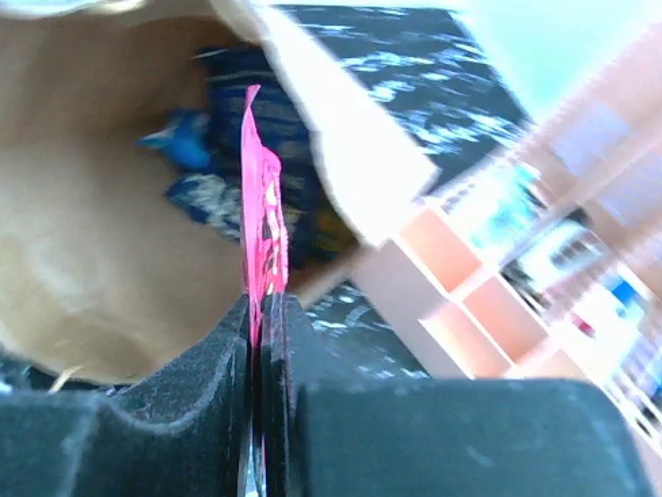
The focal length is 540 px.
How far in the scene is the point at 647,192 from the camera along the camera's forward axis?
60.4 centimetres

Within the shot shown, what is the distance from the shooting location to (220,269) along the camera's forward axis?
0.457 meters

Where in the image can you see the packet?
[262, 204]

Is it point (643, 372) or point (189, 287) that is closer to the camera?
point (189, 287)

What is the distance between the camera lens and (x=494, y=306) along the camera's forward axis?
49.0cm

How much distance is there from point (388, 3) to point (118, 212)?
59.1cm

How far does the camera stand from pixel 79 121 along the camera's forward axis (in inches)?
16.16

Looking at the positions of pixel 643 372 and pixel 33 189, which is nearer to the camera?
pixel 33 189

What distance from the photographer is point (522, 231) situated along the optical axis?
0.612 meters

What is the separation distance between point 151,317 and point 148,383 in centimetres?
32.6

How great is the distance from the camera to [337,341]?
489 mm

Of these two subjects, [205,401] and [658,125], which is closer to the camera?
[205,401]

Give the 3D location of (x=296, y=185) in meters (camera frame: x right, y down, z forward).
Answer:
(-0.032, -0.057, 0.481)

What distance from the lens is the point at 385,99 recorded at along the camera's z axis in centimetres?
69.8

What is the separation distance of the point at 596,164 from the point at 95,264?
0.550 m

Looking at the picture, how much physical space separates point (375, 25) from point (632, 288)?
0.490 meters

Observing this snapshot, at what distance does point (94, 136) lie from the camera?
437mm

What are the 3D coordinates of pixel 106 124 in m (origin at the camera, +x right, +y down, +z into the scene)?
(-0.194, -0.107, 0.445)
